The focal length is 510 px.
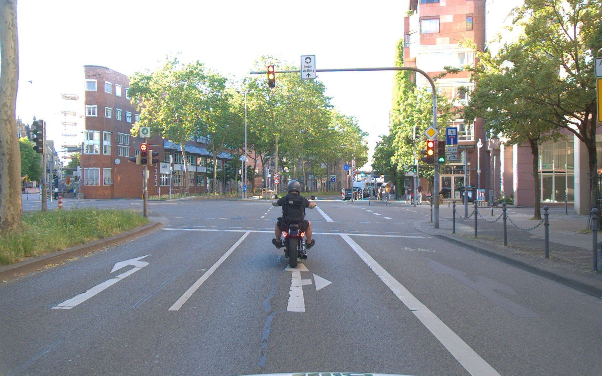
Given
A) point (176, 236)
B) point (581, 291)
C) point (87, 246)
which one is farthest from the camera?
point (176, 236)

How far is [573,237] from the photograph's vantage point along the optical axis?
531 inches

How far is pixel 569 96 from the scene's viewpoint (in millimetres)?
14448

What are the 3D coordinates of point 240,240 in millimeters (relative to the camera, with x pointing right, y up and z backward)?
(-1796, -1466, -13912)

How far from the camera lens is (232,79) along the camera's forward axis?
7232cm

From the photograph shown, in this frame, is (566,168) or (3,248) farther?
(566,168)

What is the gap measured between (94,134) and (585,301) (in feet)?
236

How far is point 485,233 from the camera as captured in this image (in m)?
14.8

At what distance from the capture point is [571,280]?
8.33 m

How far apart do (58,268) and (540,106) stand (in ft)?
49.5

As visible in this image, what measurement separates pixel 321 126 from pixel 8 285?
71678 millimetres

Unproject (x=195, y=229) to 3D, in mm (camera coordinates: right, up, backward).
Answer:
(-3811, -1453, -17419)

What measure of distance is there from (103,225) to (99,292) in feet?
21.9

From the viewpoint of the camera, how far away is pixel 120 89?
74.7m

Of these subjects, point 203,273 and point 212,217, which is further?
point 212,217

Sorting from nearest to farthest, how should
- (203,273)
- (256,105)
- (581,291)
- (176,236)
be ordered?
(581,291) → (203,273) → (176,236) → (256,105)

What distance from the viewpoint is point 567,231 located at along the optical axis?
15.6m

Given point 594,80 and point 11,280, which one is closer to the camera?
point 11,280

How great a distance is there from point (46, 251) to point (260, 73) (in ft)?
39.4

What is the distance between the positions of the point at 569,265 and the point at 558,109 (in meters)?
8.35

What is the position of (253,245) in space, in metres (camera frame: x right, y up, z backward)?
(-1.33, -1.47, -12.81)

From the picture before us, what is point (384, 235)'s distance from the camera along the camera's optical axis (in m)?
15.7

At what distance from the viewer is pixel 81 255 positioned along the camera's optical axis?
35.0ft
